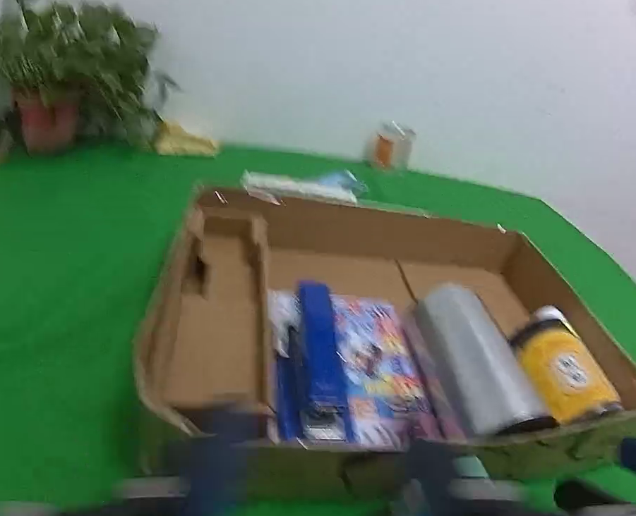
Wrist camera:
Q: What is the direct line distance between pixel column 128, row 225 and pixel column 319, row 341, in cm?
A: 40.6 cm.
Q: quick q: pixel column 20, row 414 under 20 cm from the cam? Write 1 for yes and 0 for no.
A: 0
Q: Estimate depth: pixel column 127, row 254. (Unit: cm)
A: 51.8 cm.
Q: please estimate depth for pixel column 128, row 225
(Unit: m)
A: 0.587 m.
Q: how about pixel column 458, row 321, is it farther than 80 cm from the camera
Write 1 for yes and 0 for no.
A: 0
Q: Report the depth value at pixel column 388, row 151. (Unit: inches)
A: 38.5 in.
